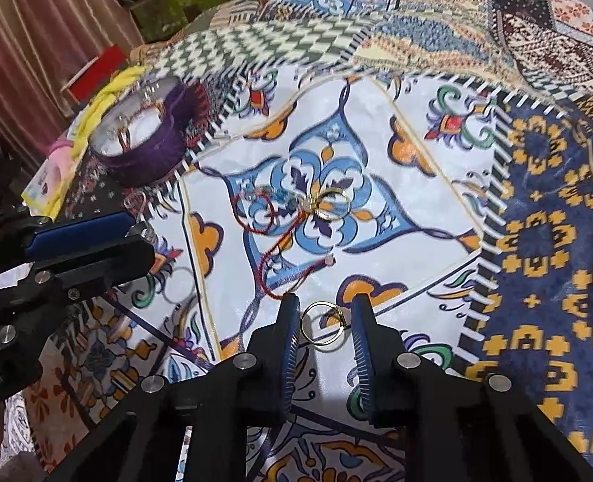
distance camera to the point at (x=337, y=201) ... 16.2 centimeters.
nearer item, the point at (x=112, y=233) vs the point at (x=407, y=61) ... The point at (x=112, y=233).
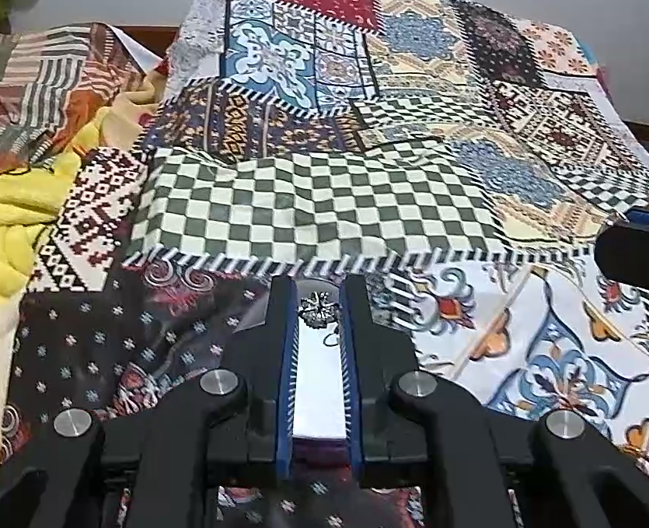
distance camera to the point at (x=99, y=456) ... 6.9 centimeters.
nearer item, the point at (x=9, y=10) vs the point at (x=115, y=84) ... The point at (x=115, y=84).
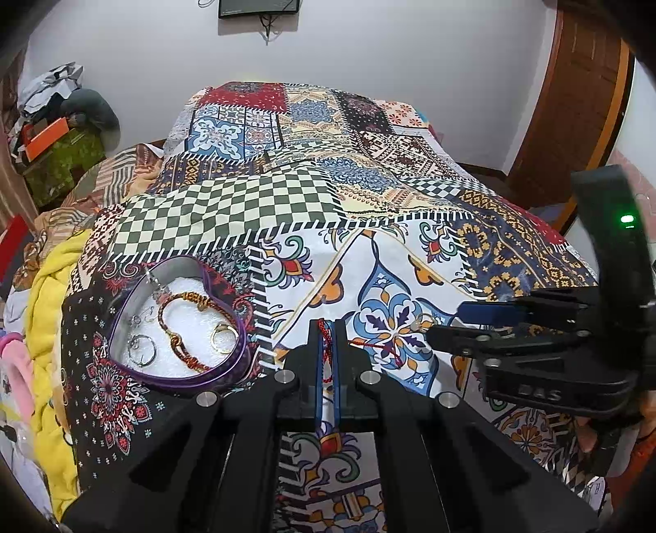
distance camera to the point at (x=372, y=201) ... 25.9 centimeters.
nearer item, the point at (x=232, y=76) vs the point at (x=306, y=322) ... The point at (x=306, y=322).
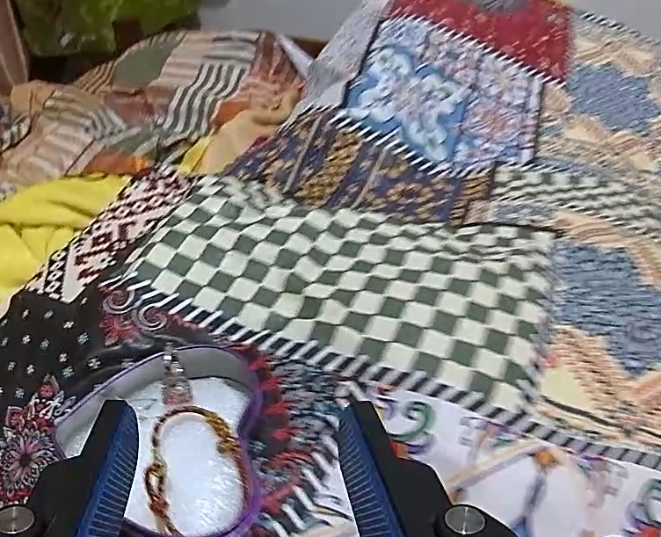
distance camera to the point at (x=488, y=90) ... 58.5 centimeters.
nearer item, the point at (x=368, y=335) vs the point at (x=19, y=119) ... The point at (x=368, y=335).
